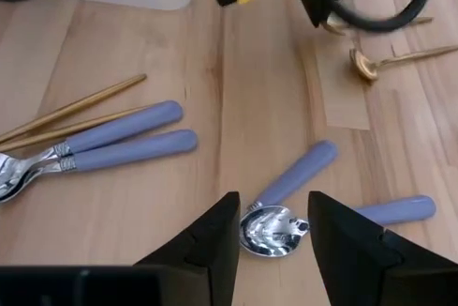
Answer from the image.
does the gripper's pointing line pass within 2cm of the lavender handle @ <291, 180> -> Nope.
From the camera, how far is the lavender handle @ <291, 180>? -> About 23.3cm.
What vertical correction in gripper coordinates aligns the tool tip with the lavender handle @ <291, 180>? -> Down 4.8cm.
